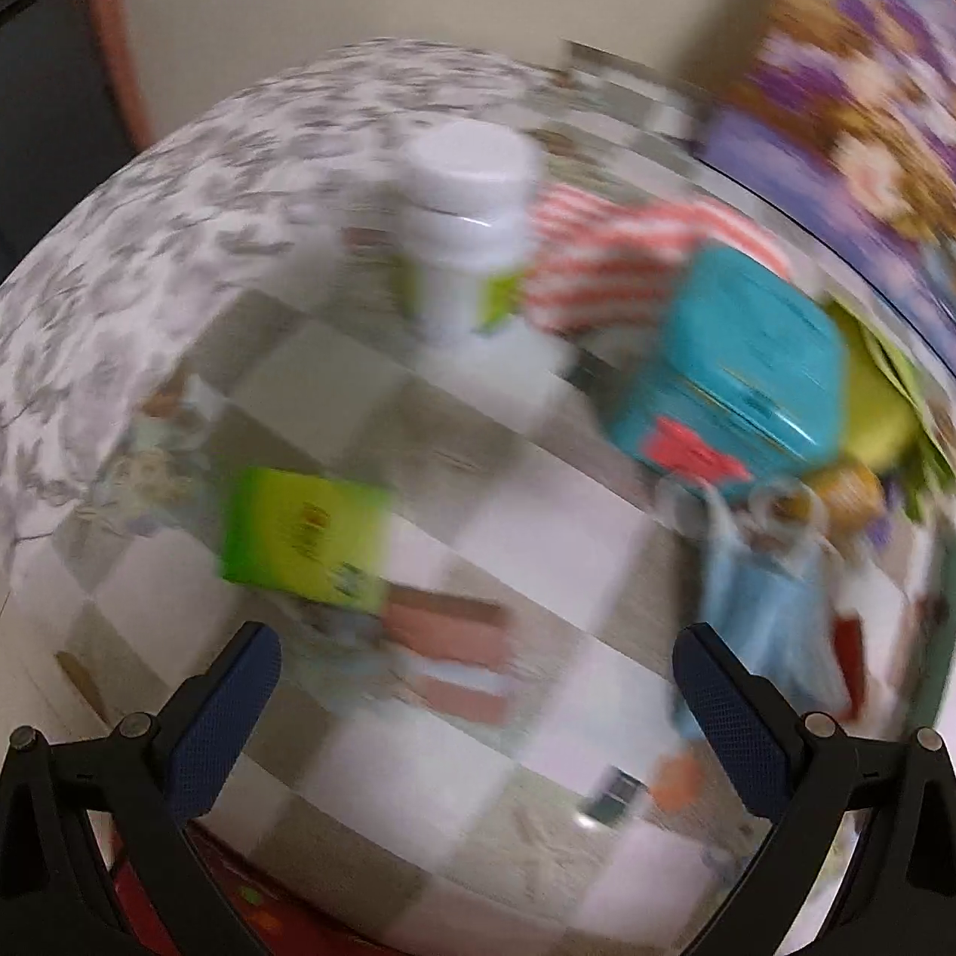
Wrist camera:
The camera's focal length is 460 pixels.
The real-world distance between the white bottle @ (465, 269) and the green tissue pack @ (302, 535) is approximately 12.4 cm.
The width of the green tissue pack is 4.4 cm.
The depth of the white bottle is 17.5 cm.
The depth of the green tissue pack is 16.0 cm.
